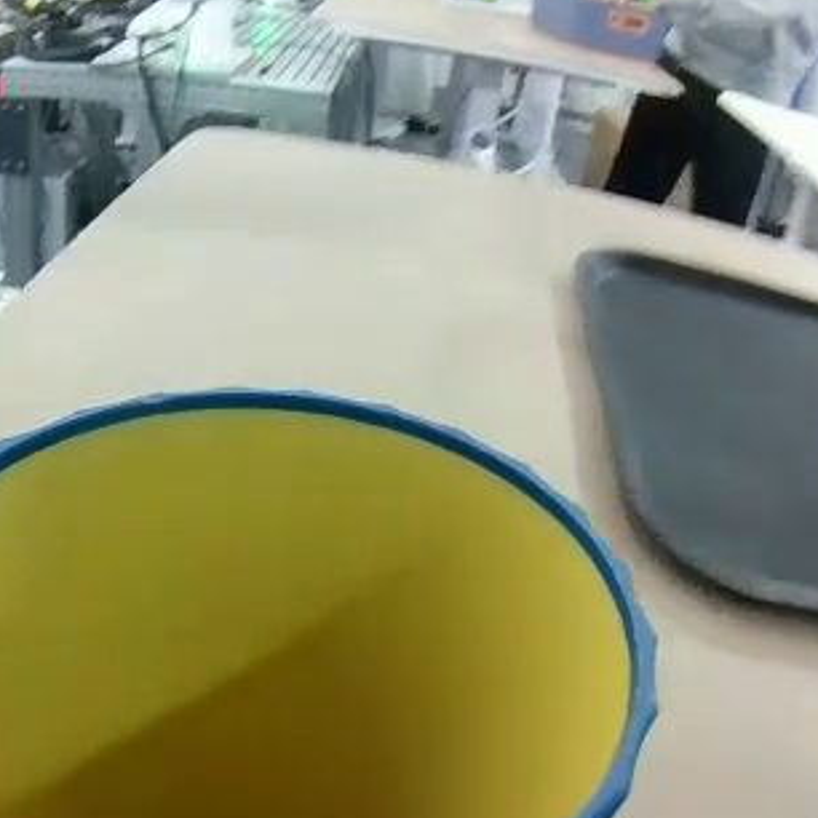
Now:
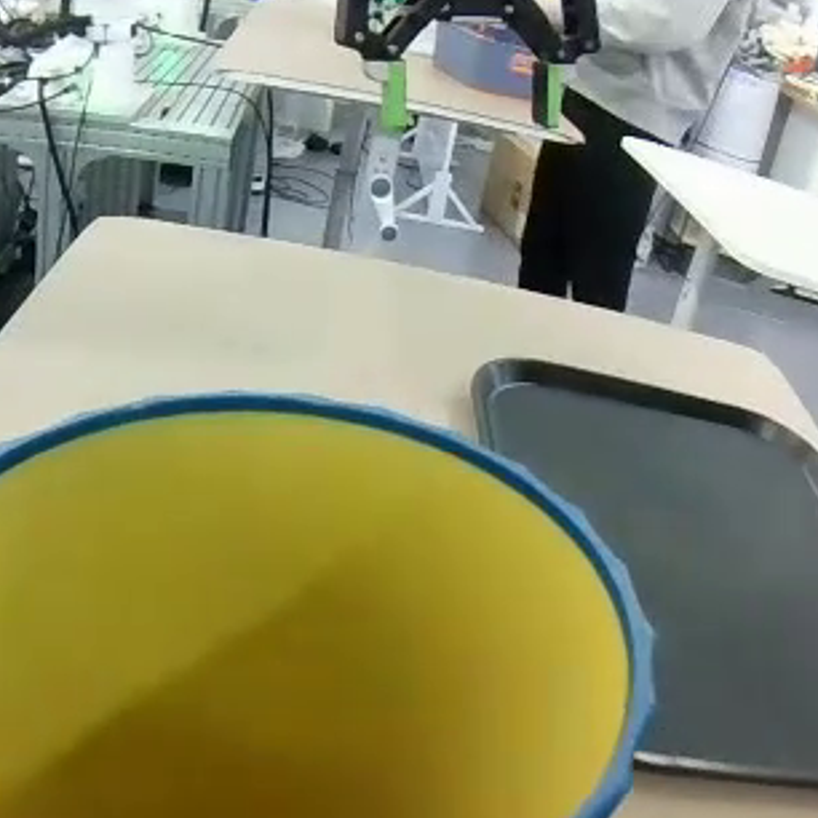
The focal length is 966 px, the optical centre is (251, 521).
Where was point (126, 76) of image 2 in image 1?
[225, 34]
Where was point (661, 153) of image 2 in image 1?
[759, 108]
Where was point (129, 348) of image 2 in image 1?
[225, 231]
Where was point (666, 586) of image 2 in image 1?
[773, 451]
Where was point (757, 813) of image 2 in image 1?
out of view
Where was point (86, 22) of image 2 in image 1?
out of view
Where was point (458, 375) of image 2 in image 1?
[556, 265]
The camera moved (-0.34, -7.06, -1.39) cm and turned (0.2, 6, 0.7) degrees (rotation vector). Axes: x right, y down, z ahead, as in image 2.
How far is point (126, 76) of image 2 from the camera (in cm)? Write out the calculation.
Match in image 1: (225, 34)
Lens distortion: too large to triangulate
Depth by eye ≈ 158.5 cm
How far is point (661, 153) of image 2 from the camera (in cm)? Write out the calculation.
Match in image 1: (759, 108)
Lens distortion: too large to triangulate
Depth by eye ≈ 143.3 cm
